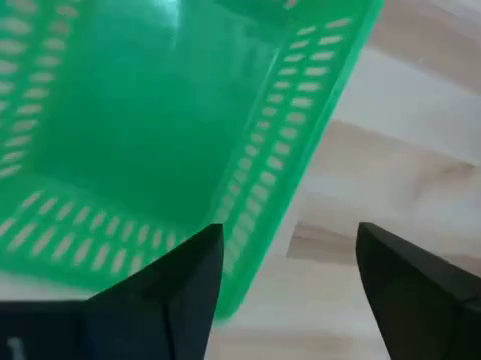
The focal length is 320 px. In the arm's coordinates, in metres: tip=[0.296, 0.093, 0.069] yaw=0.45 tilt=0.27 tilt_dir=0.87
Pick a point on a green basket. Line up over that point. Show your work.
Green basket: at (132, 110)
Where the gripper would land: (268, 208)
Gap right in the image ≈ -0.056 m
Gap up in the image ≈ 0.039 m
Image right, in the arm's axes = (cos(yaw), sin(yaw)) = (cos(0.45), sin(0.45)) = (0.900, 0.435)
Image up, in the arm's axes = (-sin(yaw), cos(yaw)) = (-0.435, 0.900)
Move = gap right · image right + gap up · image up = -0.056 · (0.900, 0.435) + 0.039 · (-0.435, 0.900) = (-0.067, 0.011) m
New position = tip + move = (0.296, 0.093) + (-0.067, 0.011) = (0.229, 0.104) m
Distance to move = √((-0.067)² + 0.011²) = 0.068 m
Lined up to begin with (within 0.02 m)? 0.068 ≥ 0.02, so no
